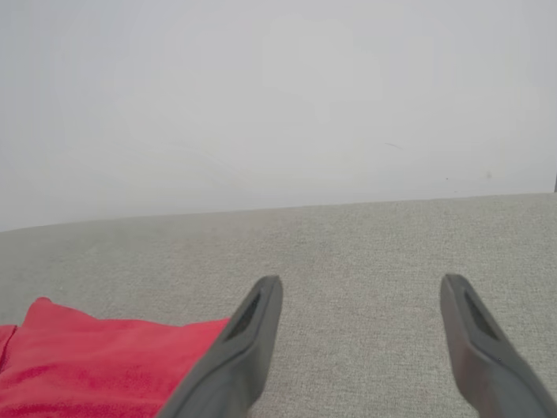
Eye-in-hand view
**Figure out whether the surface at x=50, y=92 or the surface at x=92, y=256 is nearer the camera.
[A] the surface at x=50, y=92
[B] the surface at x=92, y=256**
[B] the surface at x=92, y=256

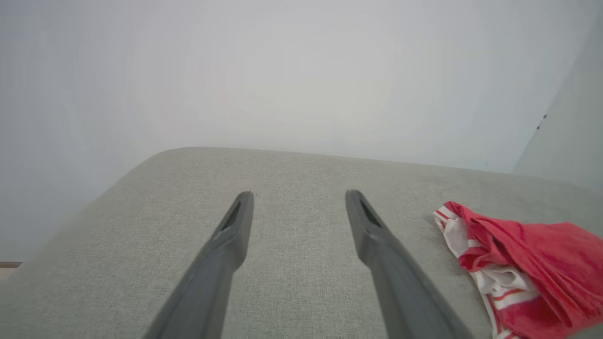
**Figure out whether the surface at x=222, y=95 or the surface at x=495, y=304 is nearer the camera.
[A] the surface at x=495, y=304
[B] the surface at x=222, y=95**
[A] the surface at x=495, y=304

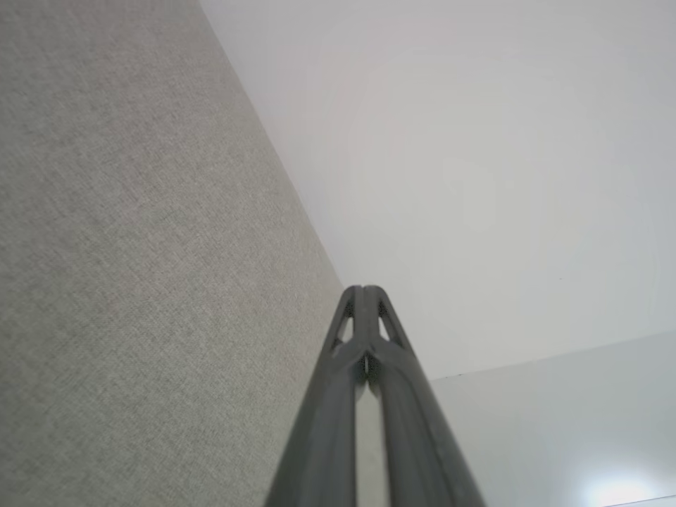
**Figure out whether the surface at x=245, y=126 or the surface at x=553, y=435 is nearer the camera.
[A] the surface at x=553, y=435
[B] the surface at x=245, y=126**
[B] the surface at x=245, y=126

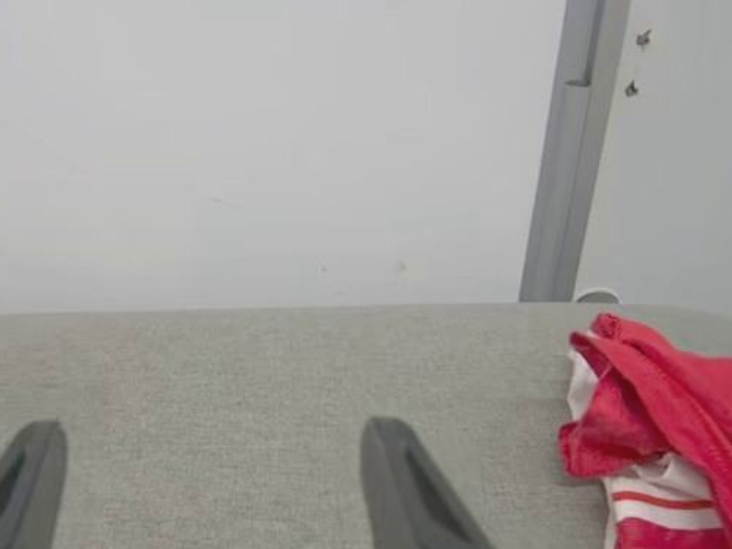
**Figure out whether the surface at x=189, y=170 or the surface at x=673, y=377 is nearer the camera.
[A] the surface at x=673, y=377
[B] the surface at x=189, y=170**
[A] the surface at x=673, y=377

